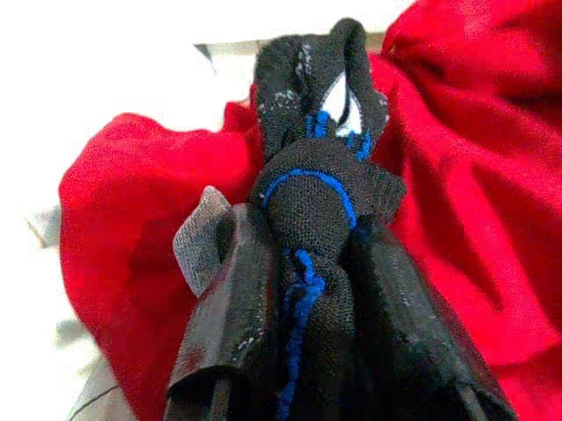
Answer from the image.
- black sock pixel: (x=312, y=189)
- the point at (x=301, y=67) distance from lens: 10.5 centimeters
